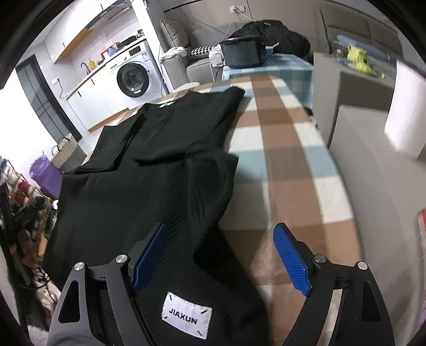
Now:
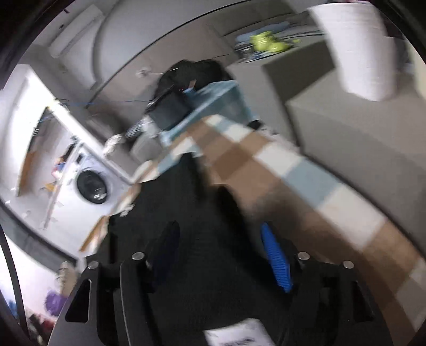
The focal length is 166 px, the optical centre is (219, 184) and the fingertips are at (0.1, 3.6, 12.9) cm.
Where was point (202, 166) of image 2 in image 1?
[247, 106]
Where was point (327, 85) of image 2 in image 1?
[376, 117]
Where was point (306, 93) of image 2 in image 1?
[358, 111]
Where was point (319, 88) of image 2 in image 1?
[369, 115]
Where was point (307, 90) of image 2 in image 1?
[358, 108]
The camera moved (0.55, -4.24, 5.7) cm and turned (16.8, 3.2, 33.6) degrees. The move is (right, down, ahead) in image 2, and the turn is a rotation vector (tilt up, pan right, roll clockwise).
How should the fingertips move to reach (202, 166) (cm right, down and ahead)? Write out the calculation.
Match in image 1: (247, 106)
Lens distortion: small
Corrected for the turn = (247, 106) rotated by (-16.8, -3.2, -33.6) degrees = (206, 158)
Shift in y = 158 − 166 = -8 px, too small to triangulate
Depth ≈ 32.5 cm
Right of the camera = (x − centre x) × depth / focal length = (202 − 219) × 32.5 / 166 = -3.3 cm
Down from the camera = (y − centre y) × depth / focal length = (166 − 184) × 32.5 / 166 = -3.5 cm
Offset = (right, down, depth) − fingertips = (-3.3, -3.5, 32.5) − (0.1, 3.6, 12.9) = (-3.4, -7.1, 19.6) cm
Between the fingers? no
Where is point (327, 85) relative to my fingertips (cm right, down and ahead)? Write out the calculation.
Match in image 1: (376, 117)
Lens distortion: too large to triangulate
Depth ≈ 17.9 cm
Right of the camera ≈ 16.5 cm
Down from the camera ≈ -15.2 cm
Offset = (right, down, depth) − fingertips = (16.5, -15.2, 17.9) − (0.1, 3.6, 12.9) = (16.4, -18.8, 5.0) cm
Between the fingers? no
